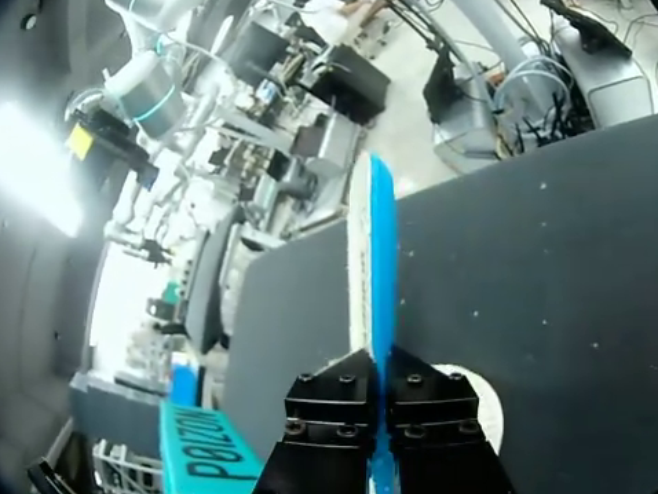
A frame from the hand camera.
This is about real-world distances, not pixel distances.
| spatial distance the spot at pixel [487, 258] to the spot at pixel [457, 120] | 0.85 m. |
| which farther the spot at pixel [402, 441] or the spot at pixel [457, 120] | The spot at pixel [457, 120]. |
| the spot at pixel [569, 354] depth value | 0.11 m. |
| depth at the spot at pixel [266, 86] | 2.01 m. |
